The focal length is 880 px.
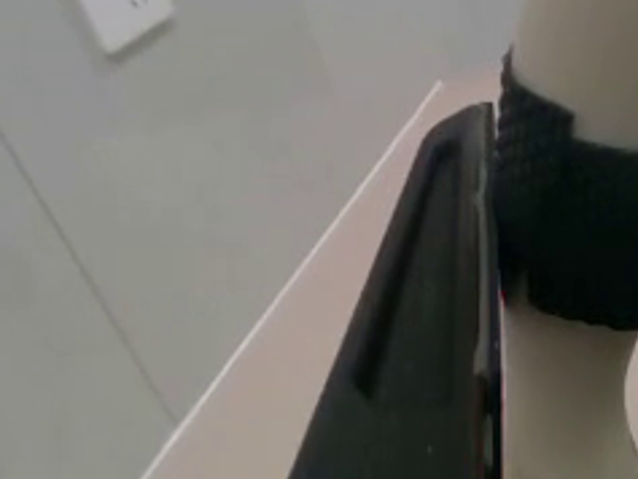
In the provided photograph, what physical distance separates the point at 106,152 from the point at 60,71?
67mm

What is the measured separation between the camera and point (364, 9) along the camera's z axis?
3.358ft

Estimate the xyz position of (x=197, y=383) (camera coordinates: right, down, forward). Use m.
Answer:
(-0.093, 0.117, 0.765)

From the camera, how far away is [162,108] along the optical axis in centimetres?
74.1

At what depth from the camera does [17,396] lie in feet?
2.05

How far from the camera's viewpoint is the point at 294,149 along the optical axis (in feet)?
2.94

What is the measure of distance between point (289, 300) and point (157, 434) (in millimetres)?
195

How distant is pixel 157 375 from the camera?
730 mm

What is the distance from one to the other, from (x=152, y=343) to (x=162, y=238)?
0.08 m

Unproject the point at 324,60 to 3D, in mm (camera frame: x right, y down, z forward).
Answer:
(9, -192, 948)

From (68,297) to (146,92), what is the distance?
17.3 centimetres

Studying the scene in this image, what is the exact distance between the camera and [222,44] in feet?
2.63

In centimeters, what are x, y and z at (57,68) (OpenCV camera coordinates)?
(-17.7, -12.1, 65.7)

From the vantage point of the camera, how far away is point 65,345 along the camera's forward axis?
65.7cm

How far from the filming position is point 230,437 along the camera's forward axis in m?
0.73

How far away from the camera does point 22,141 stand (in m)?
0.63
